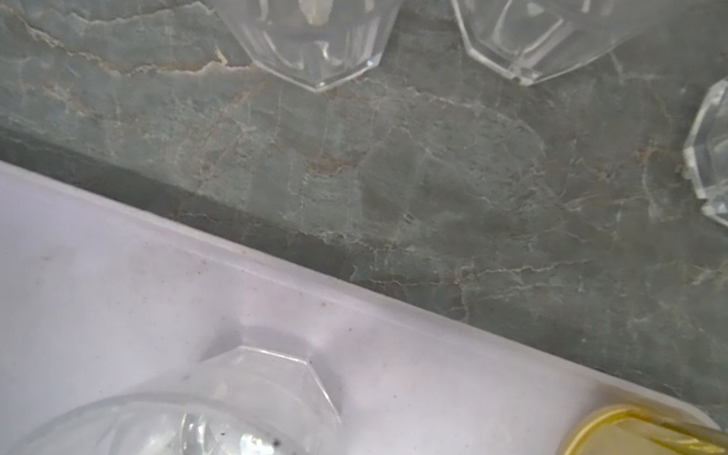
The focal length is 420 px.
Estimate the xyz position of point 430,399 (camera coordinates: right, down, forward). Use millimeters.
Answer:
(26, 66, 165)

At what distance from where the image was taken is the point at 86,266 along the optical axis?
0.530ft

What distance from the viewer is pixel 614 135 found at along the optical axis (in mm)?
178

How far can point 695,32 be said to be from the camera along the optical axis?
0.183 metres

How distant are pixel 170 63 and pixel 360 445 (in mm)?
161

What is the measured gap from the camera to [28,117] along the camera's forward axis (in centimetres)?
16.8

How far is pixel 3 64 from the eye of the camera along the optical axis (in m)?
0.169

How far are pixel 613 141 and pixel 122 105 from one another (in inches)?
7.73

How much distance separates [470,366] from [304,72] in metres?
0.127

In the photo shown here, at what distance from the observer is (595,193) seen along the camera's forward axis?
17.6cm

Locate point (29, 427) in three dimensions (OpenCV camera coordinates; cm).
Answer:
(-13.3, 7.4, 15.7)

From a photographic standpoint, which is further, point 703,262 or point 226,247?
point 703,262

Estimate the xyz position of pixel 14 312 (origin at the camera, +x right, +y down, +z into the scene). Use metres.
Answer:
(-0.137, 0.032, 0.159)

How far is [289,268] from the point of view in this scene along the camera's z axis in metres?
0.161

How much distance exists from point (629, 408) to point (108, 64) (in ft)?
0.798

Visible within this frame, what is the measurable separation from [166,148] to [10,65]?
0.067 m

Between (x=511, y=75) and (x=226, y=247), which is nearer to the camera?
(x=226, y=247)

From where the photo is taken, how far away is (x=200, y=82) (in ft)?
0.564

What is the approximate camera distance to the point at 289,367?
16.2cm

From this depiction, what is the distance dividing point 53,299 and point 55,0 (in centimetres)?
10.9
